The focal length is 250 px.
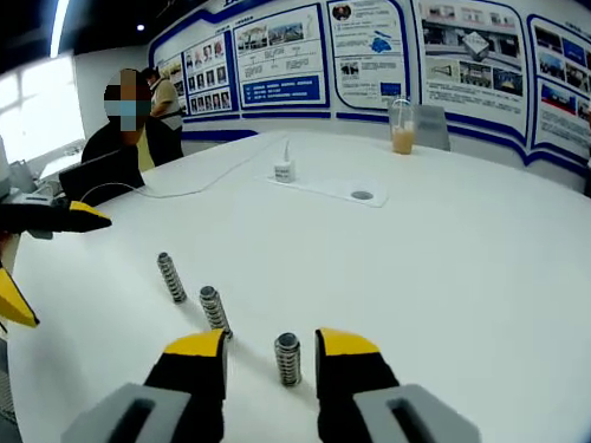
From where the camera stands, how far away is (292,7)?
1.753 meters

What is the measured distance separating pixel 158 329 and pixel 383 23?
7.510 ft

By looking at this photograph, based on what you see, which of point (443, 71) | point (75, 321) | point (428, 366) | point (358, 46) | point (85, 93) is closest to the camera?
point (428, 366)

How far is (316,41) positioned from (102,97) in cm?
381.6

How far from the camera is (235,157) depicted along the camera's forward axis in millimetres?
743

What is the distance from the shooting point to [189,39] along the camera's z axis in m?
2.629

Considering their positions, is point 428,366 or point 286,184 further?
point 286,184

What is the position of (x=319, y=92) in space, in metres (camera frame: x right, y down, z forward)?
(0.250, -1.210, 2.118)

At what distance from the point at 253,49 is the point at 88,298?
2839 millimetres

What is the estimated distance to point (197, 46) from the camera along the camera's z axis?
2614 millimetres

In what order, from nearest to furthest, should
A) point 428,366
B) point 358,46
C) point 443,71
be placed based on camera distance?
point 428,366
point 443,71
point 358,46

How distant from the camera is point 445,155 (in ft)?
2.445

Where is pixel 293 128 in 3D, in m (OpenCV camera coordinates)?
(-0.007, -0.981, 2.491)

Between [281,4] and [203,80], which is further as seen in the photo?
[203,80]

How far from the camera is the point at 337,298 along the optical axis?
235mm

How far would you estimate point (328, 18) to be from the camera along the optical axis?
1.662 metres

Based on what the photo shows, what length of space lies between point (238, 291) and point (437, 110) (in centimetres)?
168.6

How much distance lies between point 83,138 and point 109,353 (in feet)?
15.388

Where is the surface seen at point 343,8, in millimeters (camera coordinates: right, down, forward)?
(473, -1831, 1541)

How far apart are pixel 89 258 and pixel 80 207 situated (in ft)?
0.605

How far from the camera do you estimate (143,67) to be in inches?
135.52

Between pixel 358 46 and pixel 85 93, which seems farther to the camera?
pixel 85 93

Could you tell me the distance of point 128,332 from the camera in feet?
0.609
